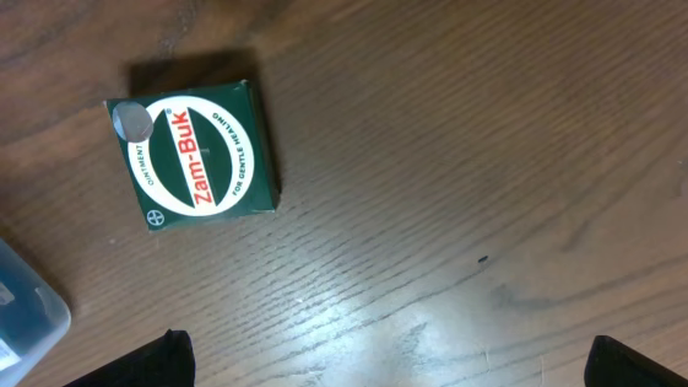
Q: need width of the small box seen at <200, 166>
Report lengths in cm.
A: 6.3 cm, roughly.
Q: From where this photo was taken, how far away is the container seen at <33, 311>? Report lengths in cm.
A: Looks like 20.6 cm.
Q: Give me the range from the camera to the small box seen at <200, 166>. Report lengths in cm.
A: About 18.3 cm from the camera.
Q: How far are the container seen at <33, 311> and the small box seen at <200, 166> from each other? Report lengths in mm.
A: About 124 mm apart.
